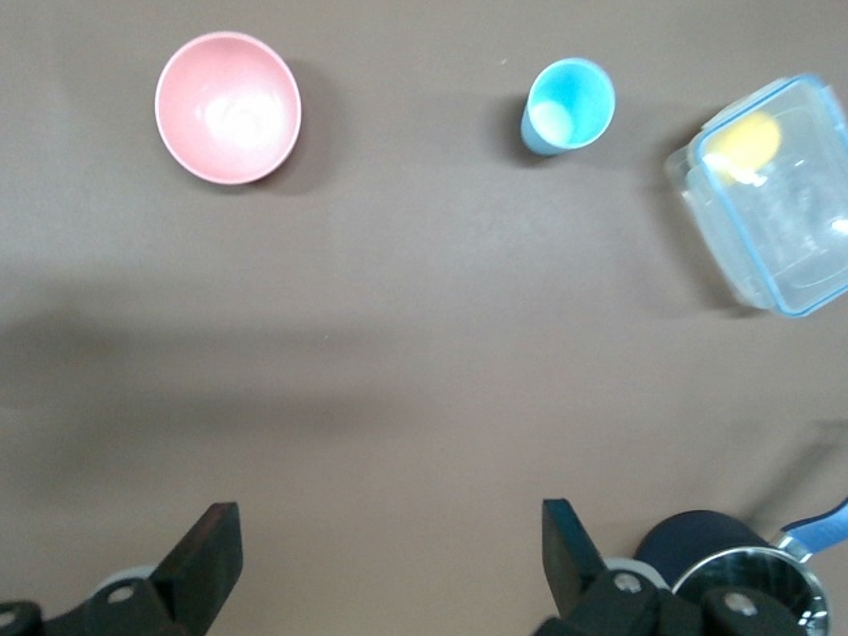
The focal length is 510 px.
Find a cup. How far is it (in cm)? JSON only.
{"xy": [570, 109], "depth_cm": 52.0}
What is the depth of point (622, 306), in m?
0.556
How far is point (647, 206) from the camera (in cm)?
54.5
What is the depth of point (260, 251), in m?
0.538
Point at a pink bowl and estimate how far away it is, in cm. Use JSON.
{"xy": [228, 98], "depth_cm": 50.9}
